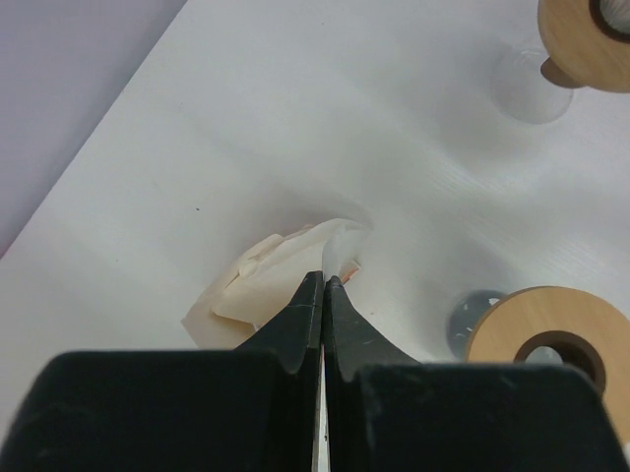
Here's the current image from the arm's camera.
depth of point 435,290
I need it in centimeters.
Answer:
Roughly 40.6 cm.
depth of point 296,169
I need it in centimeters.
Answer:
Roughly 42.8 cm.
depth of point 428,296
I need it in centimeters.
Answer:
Roughly 40.6 cm.
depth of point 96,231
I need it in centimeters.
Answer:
Roughly 44.8 cm.
